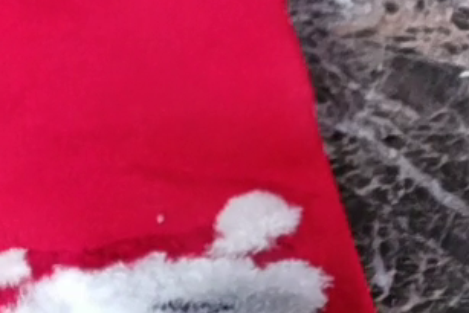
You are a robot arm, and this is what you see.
### so where's the red sock relative to the camera? x, y, z please, in cm, axes x right, y down, z forward.
[-2.3, -0.9, 8.0]

